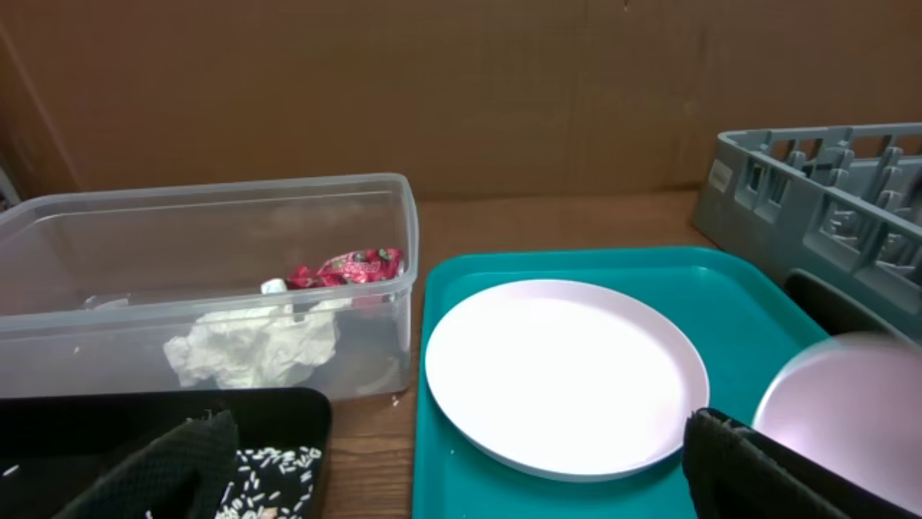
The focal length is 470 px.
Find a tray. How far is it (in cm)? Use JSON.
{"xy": [746, 326], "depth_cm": 37.8}
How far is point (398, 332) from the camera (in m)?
0.295
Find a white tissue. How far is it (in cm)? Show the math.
Position in the image: (248, 348)
Edge pixels: (165, 356), (335, 341)
Size in the image = √((335 − 165)² + (356 − 341)²) = 171 px
Actual size ≈ 9.7 cm
Distance = focal length × actual size / size in the image = 470 × 9.7 / 171 = 26.7 cm
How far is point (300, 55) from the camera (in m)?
0.527
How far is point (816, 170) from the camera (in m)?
0.537
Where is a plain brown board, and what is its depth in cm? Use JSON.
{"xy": [500, 98], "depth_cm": 55.8}
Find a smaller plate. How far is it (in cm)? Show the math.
Position in the image: (568, 375)
Edge pixels: (427, 355), (705, 406)
Size in the image = √((705 − 427)² + (406 − 355)²) = 283 px
Actual size ≈ 18.2 cm
Distance = focal length × actual size / size in the image = 470 × 18.2 / 283 = 30.2 cm
